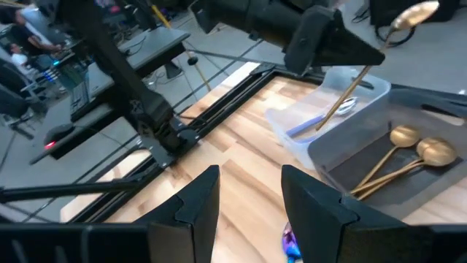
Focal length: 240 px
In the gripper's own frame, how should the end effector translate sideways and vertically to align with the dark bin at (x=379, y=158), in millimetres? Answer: right 239, down 124
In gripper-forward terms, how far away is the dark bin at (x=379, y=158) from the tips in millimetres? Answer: 261
